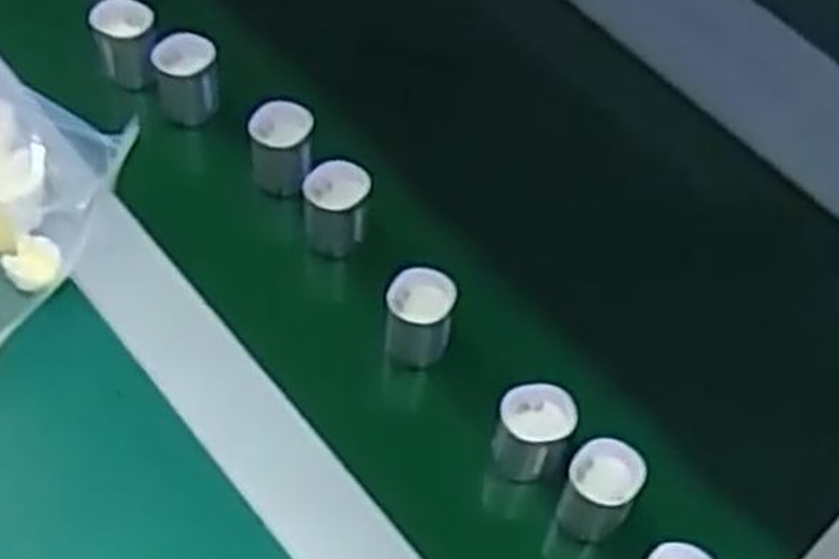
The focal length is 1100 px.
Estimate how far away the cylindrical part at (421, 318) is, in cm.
50.5
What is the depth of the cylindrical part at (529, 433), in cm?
47.4
